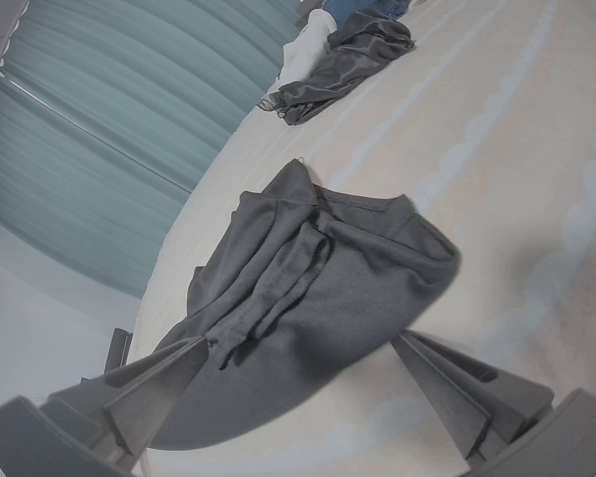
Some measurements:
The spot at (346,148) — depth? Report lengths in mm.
180 mm
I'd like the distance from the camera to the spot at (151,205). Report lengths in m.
1.532 m
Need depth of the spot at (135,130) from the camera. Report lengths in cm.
115.9 cm
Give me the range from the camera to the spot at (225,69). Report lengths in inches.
44.1 in
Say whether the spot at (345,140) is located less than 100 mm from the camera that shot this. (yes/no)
No
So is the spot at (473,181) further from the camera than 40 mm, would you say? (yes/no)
Yes
